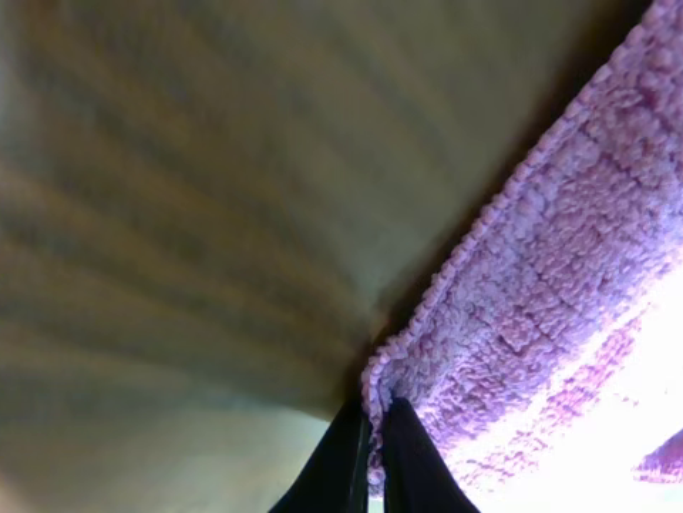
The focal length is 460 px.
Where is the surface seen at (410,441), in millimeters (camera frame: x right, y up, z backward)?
(11, -29, -72)

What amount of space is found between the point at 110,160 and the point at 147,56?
0.011 meters

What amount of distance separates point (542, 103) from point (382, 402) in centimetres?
6.1

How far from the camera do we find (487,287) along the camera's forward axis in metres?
0.087

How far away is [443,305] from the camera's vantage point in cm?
8.5

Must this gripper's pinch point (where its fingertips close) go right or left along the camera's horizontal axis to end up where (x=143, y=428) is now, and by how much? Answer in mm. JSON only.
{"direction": "left", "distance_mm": 37}

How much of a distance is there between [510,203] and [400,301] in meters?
0.026

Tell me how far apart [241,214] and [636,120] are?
0.228 feet

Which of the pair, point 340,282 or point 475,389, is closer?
point 340,282

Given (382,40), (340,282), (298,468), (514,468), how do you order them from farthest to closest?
(514,468)
(298,468)
(340,282)
(382,40)

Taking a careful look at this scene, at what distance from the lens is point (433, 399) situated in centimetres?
10.2

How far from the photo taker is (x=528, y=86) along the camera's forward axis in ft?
0.214

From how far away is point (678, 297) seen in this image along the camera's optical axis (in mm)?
123

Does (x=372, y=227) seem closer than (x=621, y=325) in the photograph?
Yes

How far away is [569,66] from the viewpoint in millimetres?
66

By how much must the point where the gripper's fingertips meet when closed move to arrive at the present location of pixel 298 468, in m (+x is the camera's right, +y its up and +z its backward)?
(-0.015, -0.013, -0.007)

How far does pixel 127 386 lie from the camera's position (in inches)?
2.69

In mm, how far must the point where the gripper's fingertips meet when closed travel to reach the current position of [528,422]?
58

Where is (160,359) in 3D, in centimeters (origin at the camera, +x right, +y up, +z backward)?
(-2.6, -1.5, -6.8)

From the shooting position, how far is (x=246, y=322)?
0.232 feet

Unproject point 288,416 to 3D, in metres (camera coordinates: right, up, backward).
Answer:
(-0.010, -0.031, -0.089)

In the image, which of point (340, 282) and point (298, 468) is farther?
point (298, 468)

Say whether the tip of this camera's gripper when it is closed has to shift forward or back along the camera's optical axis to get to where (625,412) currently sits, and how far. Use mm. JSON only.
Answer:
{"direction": "forward", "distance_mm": 67}

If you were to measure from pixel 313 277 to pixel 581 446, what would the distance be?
14.3 centimetres

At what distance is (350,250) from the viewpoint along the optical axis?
70mm

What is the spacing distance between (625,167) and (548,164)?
2.0 centimetres

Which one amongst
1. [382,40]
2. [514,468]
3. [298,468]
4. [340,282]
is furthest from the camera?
[514,468]
